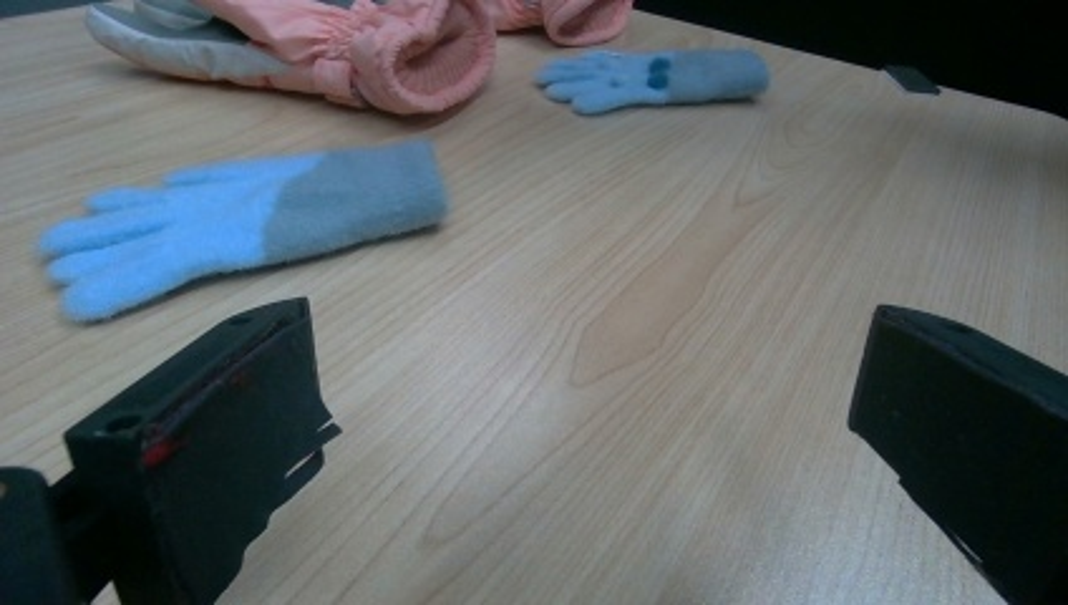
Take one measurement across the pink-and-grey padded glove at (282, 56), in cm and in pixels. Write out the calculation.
Real size ~ 19.9 cm
Edges: (124, 56), (492, 56)
Size in the image = 492 - 124 = 368 px
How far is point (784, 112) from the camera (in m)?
0.318
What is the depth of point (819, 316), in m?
0.187
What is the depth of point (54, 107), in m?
0.274
